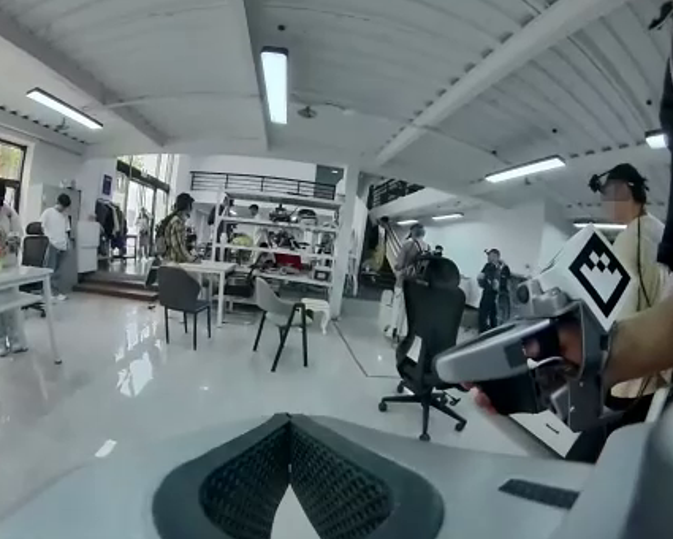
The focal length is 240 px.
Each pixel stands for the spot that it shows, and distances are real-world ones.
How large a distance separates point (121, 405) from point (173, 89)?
130.53 inches

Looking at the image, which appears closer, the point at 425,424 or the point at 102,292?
the point at 425,424

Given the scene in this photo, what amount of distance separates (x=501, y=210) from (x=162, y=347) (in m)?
6.376

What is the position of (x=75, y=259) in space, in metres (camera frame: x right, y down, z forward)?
(-4.615, -0.340, 2.752)

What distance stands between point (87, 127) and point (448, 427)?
6.145 meters

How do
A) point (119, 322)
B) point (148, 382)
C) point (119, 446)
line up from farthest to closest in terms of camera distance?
1. point (119, 322)
2. point (148, 382)
3. point (119, 446)

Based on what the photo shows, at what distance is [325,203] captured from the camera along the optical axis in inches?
143.42

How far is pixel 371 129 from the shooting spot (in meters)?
3.285

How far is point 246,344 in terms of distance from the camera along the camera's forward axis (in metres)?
2.335

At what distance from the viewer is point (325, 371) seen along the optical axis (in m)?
2.101

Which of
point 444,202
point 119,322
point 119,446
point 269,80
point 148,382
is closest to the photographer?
point 119,446

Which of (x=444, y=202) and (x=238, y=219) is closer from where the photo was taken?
(x=238, y=219)

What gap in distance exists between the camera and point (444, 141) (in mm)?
3288

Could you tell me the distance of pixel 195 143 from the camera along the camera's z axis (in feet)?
11.596

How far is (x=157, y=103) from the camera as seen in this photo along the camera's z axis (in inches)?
91.18

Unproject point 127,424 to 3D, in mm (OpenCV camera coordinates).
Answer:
(-1152, 873, 854)

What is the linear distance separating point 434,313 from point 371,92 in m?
2.430

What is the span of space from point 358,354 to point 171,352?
78.12 inches

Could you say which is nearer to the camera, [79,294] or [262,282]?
[262,282]

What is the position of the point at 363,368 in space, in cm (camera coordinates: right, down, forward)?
(29.5, 98.6, 230.7)

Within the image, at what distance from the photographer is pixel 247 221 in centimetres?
336.4

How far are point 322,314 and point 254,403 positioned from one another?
2.143 meters

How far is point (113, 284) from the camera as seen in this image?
310.2 centimetres
